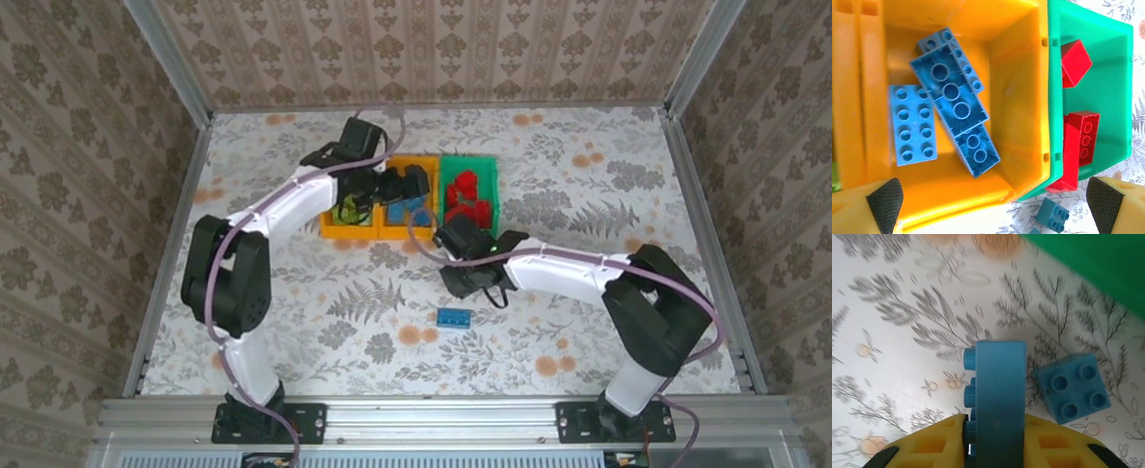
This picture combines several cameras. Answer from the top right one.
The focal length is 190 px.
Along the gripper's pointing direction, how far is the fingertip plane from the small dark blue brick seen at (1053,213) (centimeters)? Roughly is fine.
About 9 centimeters, forward only.

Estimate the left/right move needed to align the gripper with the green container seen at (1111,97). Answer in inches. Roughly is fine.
5 inches right.

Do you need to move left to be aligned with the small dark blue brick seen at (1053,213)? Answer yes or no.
no

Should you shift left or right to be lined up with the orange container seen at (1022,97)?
Right!

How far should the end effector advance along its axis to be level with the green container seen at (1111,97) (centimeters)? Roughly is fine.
14 centimeters.

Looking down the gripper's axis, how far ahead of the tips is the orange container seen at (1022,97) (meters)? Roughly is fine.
0.08 meters along the approach axis.

